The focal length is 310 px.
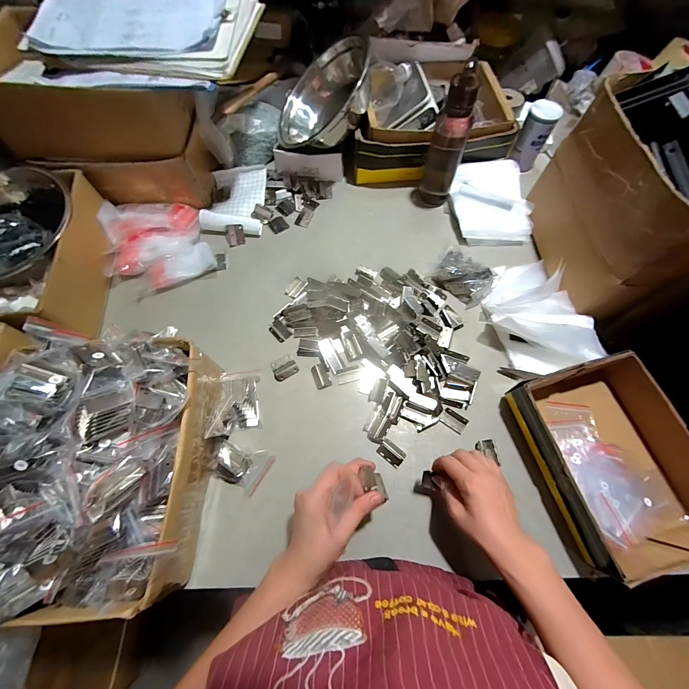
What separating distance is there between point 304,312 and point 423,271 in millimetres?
252

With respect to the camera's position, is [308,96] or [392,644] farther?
[308,96]

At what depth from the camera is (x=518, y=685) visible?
223 mm

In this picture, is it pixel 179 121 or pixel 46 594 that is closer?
pixel 46 594

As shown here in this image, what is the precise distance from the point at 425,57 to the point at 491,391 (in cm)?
74.8

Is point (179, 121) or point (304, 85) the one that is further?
point (304, 85)

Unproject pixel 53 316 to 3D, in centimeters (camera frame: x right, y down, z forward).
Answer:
(-44.3, -4.2, 47.6)

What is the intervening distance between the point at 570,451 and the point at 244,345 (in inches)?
21.64

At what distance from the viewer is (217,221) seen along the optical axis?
0.638 meters

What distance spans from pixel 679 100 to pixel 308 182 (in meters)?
0.623

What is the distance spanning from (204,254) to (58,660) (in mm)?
956

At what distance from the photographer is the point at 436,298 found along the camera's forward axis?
59.1 cm

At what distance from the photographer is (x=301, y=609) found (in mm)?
275

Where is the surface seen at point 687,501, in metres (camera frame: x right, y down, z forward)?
(0.472, 0.216, 0.429)

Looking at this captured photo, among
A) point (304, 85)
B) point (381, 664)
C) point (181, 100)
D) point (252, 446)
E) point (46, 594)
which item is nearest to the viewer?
point (381, 664)

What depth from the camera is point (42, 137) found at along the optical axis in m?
0.550

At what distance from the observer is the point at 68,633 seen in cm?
71.3

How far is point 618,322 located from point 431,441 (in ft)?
1.262

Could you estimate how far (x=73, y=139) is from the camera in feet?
1.879

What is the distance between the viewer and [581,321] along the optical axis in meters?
0.533

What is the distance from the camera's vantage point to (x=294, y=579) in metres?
0.325

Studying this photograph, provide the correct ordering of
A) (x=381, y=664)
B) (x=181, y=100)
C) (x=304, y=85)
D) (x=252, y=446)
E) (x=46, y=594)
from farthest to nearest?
(x=304, y=85)
(x=181, y=100)
(x=252, y=446)
(x=46, y=594)
(x=381, y=664)

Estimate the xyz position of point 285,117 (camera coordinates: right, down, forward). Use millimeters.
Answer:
(-136, -522, 717)
